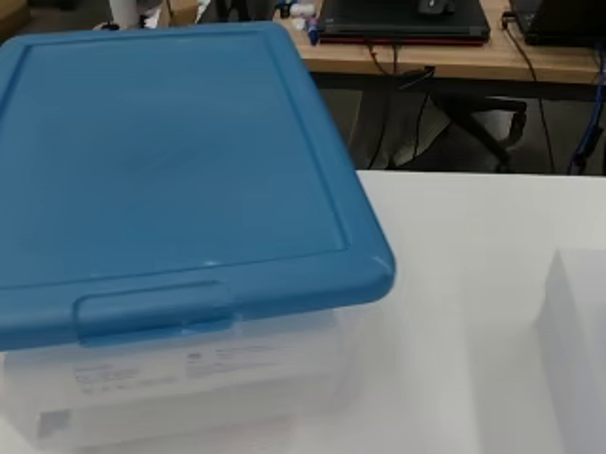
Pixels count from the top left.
depth of the surface at 508,377: 534 millimeters
the surface at 411,207/the surface at 411,437 closer to camera: the surface at 411,437
distance to the surface at 461,80 minus distance to the surface at 466,212: 521 millimeters
the surface at 466,212 distance from the surface at 411,437: 302 millimeters
measured depth of the surface at 409,36: 1242 millimeters
